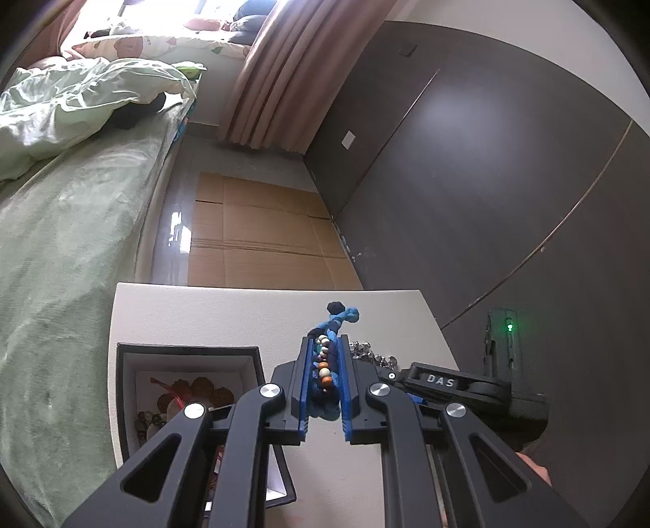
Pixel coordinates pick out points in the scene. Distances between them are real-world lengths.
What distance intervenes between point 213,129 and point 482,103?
1456 millimetres

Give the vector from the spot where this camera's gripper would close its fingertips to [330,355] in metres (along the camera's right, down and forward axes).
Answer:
(0.003, 0.002, -0.014)

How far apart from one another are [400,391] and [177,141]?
1.012m

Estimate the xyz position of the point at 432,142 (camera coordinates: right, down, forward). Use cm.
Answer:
(39.6, -50.0, 75.7)

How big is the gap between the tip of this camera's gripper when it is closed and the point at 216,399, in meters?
0.113

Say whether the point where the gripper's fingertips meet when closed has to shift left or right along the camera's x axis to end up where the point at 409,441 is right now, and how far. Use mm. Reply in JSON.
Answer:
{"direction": "right", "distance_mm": 23}

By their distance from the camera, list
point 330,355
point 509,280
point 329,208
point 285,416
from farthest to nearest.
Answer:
point 329,208 > point 509,280 > point 330,355 > point 285,416

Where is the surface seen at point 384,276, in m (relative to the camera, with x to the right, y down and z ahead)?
(0.237, -0.006, 0.973)

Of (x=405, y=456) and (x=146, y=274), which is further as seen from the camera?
(x=146, y=274)

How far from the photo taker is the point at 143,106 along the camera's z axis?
1.152 feet

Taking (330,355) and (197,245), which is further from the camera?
(197,245)

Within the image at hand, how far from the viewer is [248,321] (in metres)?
0.244

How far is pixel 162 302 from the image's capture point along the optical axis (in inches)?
8.14

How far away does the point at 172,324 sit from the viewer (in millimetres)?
201

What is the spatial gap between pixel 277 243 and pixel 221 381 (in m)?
0.856

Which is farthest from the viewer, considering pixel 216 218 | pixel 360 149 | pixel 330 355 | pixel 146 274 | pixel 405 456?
pixel 360 149

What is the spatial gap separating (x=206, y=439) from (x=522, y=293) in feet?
2.378

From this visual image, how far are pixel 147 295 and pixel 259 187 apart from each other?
1.116m

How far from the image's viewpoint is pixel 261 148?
57.57 inches

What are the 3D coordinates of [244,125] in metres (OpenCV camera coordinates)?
(-0.470, -0.892, 1.207)

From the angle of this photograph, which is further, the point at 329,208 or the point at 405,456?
the point at 329,208

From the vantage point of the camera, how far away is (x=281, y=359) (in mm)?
237

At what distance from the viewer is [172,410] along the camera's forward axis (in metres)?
0.136

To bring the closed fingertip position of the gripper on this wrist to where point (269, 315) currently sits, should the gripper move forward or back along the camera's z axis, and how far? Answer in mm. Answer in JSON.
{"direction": "forward", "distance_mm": 131}

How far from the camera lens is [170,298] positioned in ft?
0.703

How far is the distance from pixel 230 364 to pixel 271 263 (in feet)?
2.525

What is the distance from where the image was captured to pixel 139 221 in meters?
0.330
